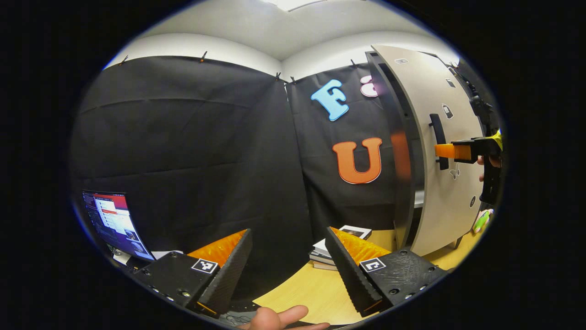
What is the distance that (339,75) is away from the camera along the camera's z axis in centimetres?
86.6

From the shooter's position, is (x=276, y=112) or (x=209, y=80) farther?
(x=276, y=112)

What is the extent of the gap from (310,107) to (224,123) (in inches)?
25.31

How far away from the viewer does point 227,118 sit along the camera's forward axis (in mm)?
688

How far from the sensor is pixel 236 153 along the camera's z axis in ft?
2.41

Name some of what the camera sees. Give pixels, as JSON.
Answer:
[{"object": "slim black vertical handle", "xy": [438, 140]}, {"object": "wooden table", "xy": [302, 293]}, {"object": "pale beige cabinet door", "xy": [451, 192]}, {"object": "lit monitor", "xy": [112, 224]}]

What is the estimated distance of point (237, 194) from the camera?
732mm

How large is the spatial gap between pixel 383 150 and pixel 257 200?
31.23 inches

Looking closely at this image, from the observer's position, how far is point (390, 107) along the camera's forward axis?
1.296 ft

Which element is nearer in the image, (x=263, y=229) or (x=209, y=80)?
(x=209, y=80)

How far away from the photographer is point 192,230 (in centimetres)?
53.4

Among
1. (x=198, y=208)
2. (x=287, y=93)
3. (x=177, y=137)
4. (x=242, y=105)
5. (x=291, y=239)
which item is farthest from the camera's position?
(x=287, y=93)

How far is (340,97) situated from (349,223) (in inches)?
38.14

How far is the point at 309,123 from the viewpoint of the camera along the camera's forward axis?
1009 mm

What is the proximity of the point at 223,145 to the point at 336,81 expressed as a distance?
927 millimetres

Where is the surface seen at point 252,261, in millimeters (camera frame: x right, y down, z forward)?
(-238, 655, 695)

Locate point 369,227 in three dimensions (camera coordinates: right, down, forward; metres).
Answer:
(0.490, 0.435, 0.750)

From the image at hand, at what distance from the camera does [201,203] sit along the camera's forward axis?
0.59 metres
